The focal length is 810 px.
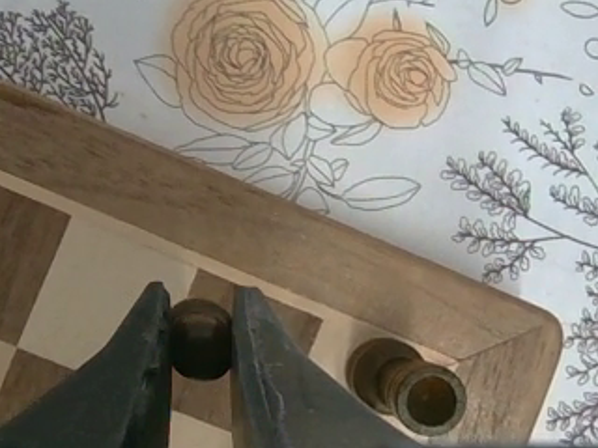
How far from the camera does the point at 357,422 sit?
0.086 metres

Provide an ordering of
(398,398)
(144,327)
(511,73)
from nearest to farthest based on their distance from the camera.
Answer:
1. (144,327)
2. (398,398)
3. (511,73)

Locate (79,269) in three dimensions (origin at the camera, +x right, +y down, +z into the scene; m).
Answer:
(-0.048, 0.010, 0.172)

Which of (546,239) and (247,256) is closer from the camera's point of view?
(247,256)

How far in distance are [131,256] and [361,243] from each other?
5.2 cm

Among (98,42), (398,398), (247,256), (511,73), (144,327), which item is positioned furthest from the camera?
(511,73)

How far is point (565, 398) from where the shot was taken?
0.726 feet

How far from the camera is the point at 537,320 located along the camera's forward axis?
0.635ft

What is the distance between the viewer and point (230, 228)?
179 mm

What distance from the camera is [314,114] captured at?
0.210 metres

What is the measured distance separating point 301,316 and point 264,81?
0.209ft

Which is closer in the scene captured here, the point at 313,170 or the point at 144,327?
the point at 144,327

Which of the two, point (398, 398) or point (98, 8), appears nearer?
point (398, 398)

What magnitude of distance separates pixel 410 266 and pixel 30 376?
87mm

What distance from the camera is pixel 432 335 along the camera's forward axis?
0.617ft

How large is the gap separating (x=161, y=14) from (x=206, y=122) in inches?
1.18

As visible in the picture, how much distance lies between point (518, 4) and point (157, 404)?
166 millimetres

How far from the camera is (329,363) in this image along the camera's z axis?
7.20 inches

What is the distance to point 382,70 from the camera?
21.4 cm

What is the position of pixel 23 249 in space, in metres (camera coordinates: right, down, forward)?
(-0.060, 0.005, 0.169)

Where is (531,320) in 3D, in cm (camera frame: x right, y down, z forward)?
(5.3, 2.2, 19.3)

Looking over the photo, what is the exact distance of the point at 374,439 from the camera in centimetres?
8.0
